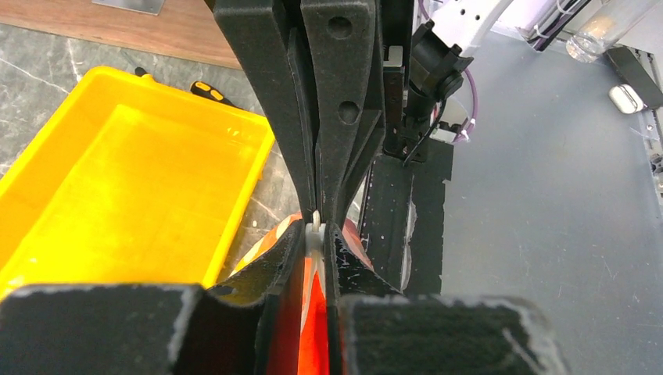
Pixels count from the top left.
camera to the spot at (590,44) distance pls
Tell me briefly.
67.0 centimeters.

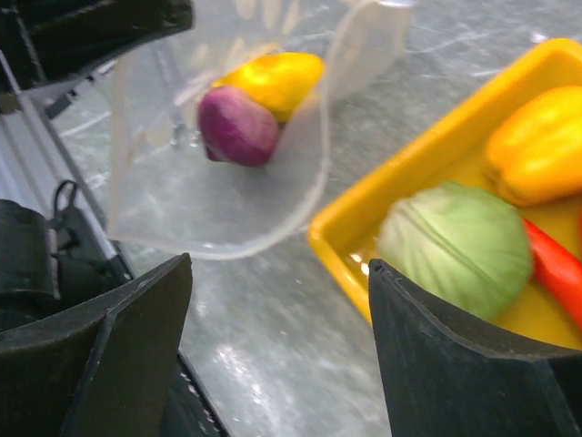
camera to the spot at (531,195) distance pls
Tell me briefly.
27.6 centimeters.

